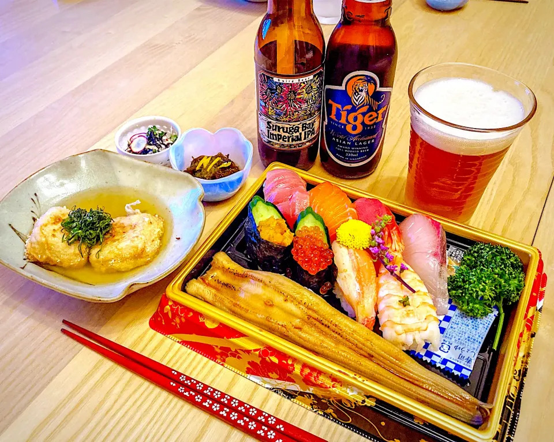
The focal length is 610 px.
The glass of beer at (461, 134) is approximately 68 mm in width.
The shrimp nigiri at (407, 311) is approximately 33 mm in width.
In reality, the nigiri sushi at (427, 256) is 26 mm wide.
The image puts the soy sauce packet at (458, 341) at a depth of 369 mm.
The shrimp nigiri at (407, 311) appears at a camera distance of 367 mm.
